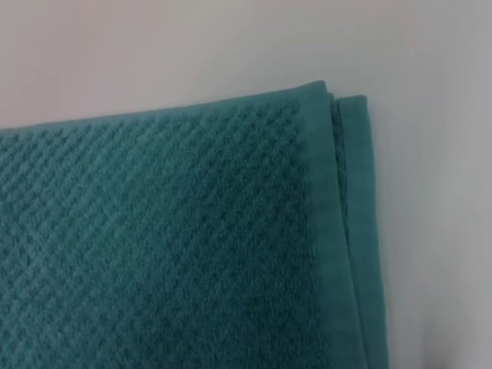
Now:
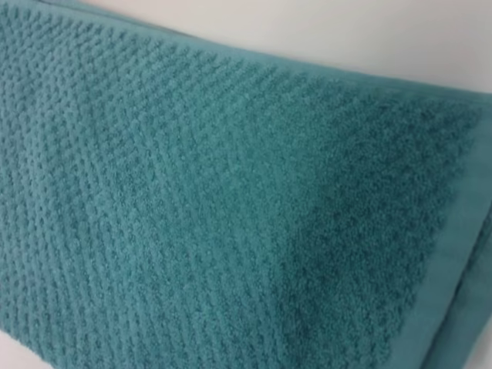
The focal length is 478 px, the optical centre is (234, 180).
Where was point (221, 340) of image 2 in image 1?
out of view
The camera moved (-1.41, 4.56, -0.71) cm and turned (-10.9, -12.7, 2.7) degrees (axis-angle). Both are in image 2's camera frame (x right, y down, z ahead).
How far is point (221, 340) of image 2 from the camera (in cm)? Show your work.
Same point in image 1: out of view, so can't triangulate
Estimated depth ≈ 22.1 cm
